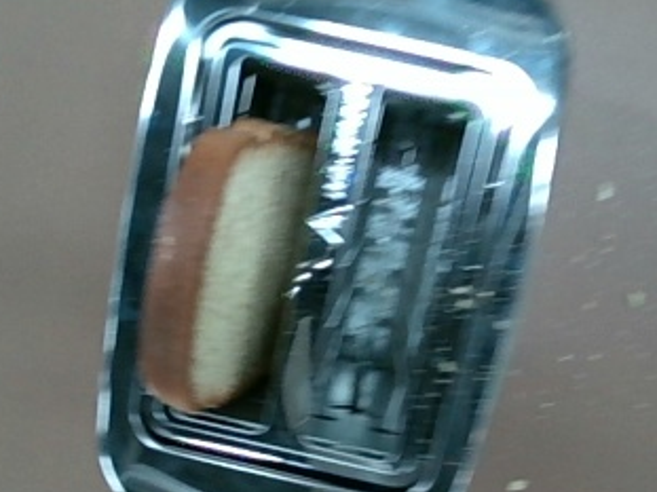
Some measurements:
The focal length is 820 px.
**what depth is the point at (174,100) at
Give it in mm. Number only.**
305

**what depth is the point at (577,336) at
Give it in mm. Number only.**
483

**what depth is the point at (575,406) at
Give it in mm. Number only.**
487

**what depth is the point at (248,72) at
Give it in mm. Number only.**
306

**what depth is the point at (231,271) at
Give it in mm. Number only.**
282

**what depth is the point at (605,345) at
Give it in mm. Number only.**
482

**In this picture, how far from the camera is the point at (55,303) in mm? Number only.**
502

